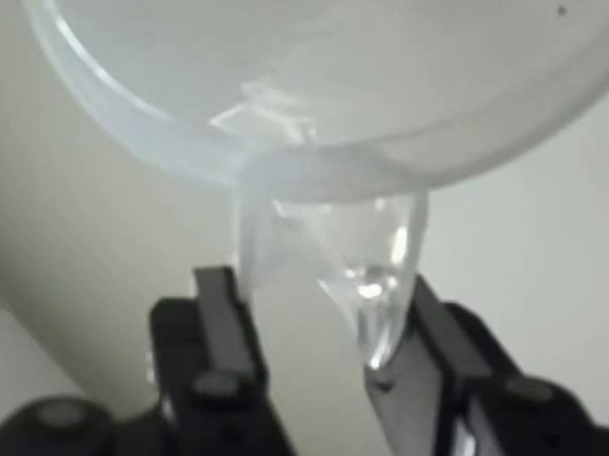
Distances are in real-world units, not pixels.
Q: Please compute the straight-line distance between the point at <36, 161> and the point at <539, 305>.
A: about 141.1cm
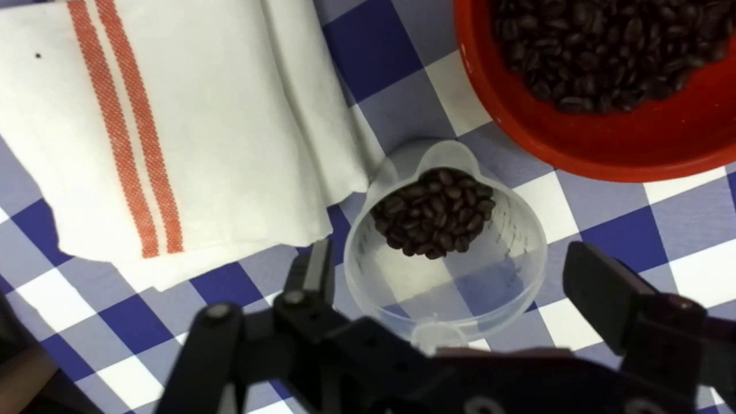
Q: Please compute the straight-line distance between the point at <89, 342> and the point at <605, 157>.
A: about 35.9cm
